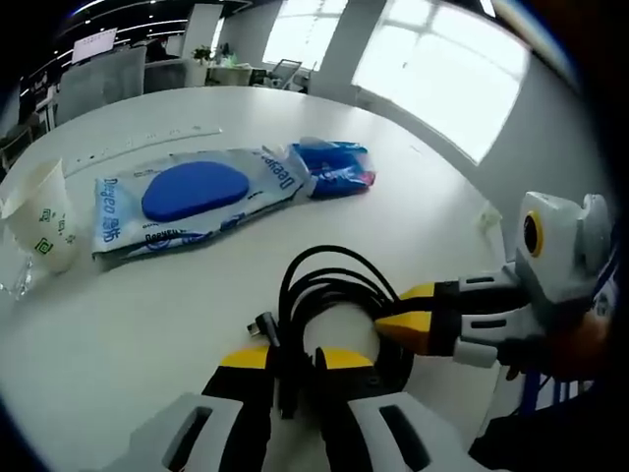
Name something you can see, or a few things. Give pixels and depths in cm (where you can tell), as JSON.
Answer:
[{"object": "paper cup", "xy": [39, 216]}, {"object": "wipes pack", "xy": [187, 198], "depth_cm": 17.0}, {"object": "black cable coil", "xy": [334, 294]}, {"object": "blue packet", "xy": [334, 169], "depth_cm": 26.0}, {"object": "white table", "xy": [117, 324]}]

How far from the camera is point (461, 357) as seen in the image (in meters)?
0.087

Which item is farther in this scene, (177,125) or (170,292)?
(177,125)

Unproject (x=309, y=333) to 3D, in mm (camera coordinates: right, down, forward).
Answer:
(3, 58, 138)

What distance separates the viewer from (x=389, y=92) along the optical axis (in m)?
1.800

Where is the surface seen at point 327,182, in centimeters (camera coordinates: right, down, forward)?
(2.7, -8.1, 24.0)

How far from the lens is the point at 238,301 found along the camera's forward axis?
14.0 centimetres

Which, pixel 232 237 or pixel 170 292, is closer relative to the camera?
pixel 170 292

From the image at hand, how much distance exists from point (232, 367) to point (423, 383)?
0.506ft

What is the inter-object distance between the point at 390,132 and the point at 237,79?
3.125 meters

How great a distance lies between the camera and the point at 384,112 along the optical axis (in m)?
1.926

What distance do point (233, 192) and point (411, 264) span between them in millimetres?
203

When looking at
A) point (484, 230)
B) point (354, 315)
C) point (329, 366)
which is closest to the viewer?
point (329, 366)

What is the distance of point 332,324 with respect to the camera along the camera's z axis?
14.6cm

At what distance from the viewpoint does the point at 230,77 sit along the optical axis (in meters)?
2.425

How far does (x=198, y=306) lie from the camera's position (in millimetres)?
128

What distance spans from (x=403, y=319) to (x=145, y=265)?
0.653 feet

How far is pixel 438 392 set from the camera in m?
0.124
